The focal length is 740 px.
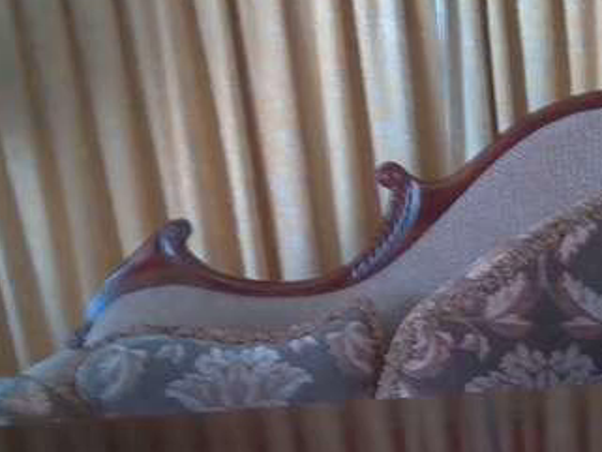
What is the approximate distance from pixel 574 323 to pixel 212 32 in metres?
1.491

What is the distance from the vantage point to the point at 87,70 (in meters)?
2.508

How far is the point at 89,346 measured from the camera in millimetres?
1756

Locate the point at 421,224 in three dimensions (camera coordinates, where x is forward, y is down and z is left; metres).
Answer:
(1.786, -0.003, -0.295)

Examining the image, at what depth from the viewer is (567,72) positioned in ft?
7.245

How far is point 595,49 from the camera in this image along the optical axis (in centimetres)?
217.1

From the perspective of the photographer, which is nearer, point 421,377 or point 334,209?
point 421,377

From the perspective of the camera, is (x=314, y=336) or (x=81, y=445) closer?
(x=81, y=445)

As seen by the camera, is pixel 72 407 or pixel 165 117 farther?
pixel 165 117

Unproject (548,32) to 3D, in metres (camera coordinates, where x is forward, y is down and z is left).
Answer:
(2.197, -0.577, -0.743)

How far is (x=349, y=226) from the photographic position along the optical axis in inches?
93.29

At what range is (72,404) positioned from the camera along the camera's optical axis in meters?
1.659

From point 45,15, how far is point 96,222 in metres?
0.658

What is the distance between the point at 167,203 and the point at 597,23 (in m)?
1.458

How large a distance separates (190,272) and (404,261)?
1.803 feet

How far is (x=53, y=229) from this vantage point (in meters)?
2.616

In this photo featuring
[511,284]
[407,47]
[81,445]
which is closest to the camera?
[81,445]

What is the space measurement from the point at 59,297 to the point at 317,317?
125.5 centimetres

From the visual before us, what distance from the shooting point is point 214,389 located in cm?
161.7

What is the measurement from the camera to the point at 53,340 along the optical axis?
264.3cm

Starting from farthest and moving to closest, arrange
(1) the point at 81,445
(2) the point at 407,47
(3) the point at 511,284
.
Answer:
(2) the point at 407,47 → (3) the point at 511,284 → (1) the point at 81,445

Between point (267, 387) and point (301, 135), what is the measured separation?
0.991 m

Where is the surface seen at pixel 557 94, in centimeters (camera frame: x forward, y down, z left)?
(219.8, -39.8, -77.8)
